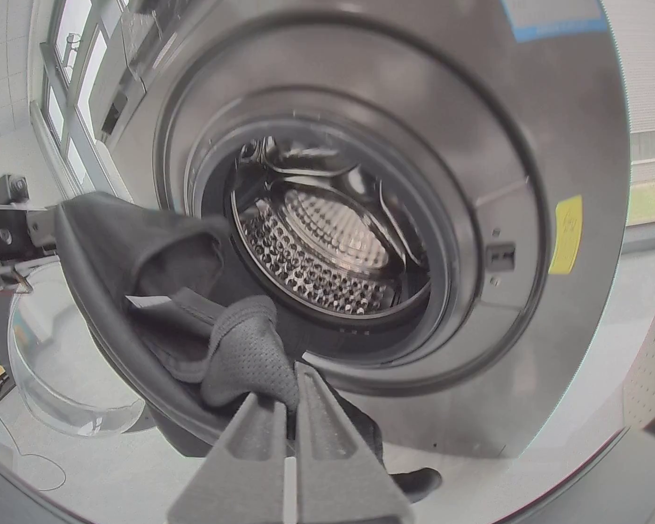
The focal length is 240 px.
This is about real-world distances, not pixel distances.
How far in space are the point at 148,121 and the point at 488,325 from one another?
42.2 cm

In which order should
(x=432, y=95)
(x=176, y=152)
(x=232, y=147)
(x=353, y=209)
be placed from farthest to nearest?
1. (x=353, y=209)
2. (x=176, y=152)
3. (x=232, y=147)
4. (x=432, y=95)

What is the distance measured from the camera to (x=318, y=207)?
0.567 m

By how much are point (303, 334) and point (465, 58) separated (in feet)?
1.230

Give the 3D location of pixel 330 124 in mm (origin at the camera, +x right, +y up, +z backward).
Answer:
(4, 97, -158)

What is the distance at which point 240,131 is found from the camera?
0.186 m

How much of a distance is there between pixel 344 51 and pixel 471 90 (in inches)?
3.17

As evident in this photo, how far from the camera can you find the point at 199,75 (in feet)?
0.531

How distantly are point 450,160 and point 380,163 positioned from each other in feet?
0.154

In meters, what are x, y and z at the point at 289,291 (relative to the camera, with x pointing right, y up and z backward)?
(-0.066, -0.052, -0.430)

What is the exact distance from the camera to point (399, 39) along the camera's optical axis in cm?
10.6

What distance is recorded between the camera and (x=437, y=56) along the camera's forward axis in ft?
0.347

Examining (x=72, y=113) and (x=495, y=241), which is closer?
(x=495, y=241)

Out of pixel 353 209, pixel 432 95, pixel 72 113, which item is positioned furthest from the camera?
pixel 72 113

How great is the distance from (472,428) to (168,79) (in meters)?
0.587

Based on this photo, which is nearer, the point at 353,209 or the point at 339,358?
the point at 339,358

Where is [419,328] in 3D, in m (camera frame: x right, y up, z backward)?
(0.093, -0.068, -0.243)

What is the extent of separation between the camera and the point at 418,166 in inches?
6.19

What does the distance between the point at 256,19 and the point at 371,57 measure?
0.288 feet

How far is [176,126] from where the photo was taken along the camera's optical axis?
0.210 m

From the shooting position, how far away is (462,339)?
0.227 m

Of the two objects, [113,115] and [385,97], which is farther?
[113,115]

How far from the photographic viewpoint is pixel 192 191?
0.845ft
